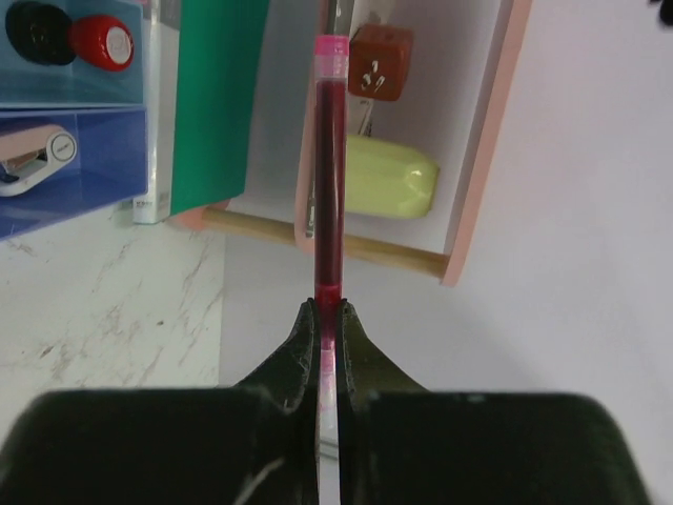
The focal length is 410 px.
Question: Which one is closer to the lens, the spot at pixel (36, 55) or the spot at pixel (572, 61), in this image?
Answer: the spot at pixel (36, 55)

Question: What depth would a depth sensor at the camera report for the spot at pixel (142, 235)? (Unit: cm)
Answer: 47.6cm

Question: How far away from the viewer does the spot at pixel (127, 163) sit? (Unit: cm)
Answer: 35.3cm

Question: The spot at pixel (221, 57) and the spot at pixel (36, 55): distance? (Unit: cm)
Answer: 22.5cm

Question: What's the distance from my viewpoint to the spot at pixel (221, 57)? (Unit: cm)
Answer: 48.1cm

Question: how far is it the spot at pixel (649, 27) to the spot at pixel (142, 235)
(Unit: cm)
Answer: 63.0cm

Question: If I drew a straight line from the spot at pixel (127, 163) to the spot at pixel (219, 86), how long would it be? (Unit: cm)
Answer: 18.9cm

